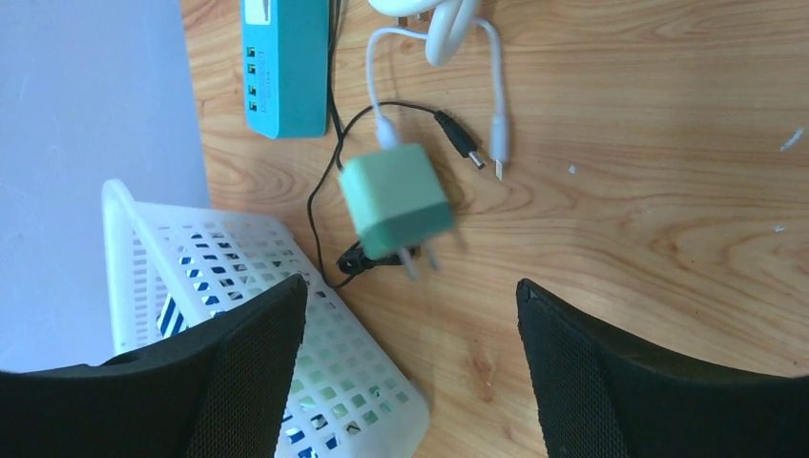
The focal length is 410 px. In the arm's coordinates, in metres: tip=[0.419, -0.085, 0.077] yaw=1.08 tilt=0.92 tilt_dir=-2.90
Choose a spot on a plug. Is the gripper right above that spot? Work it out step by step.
Plug: at (400, 210)
Going straight down, the gripper lands at: (497, 251)
Gap right in the picture ~ -0.035 m
Gap up in the picture ~ 0.019 m
Picture right, in the arm's axes = (cos(yaw), sin(yaw)) = (cos(1.08), sin(1.08)) = (0.471, 0.882)
Picture up, in the arm's axes = (-sin(yaw), cos(yaw)) = (-0.882, 0.471)
Move = gap right * picture right + gap up * picture up = -0.035 * (0.471, 0.882) + 0.019 * (-0.882, 0.471) = (-0.033, -0.022) m
New position = tip + move = (0.419, -0.085) + (-0.033, -0.022) = (0.386, -0.107) m
Distance to move = sqrt((-0.033)**2 + (-0.022)**2) = 0.040 m
Lined up (within 0.02 m)? 0.040 >= 0.02, so no
